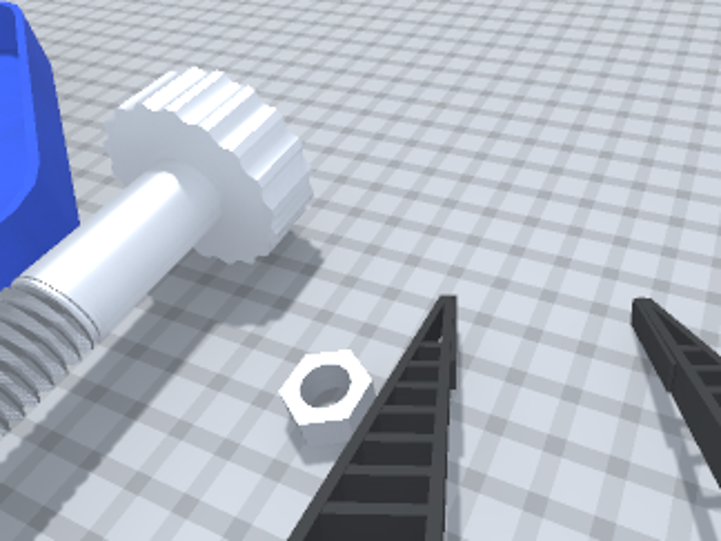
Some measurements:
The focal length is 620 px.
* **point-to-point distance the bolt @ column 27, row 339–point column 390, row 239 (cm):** 8.3
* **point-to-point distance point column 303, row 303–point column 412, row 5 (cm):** 17.9
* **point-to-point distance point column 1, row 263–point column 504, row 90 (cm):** 15.6
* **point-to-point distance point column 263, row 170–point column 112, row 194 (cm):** 8.2
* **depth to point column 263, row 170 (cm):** 14.2
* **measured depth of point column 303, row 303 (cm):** 15.6
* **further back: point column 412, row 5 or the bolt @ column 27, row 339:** point column 412, row 5
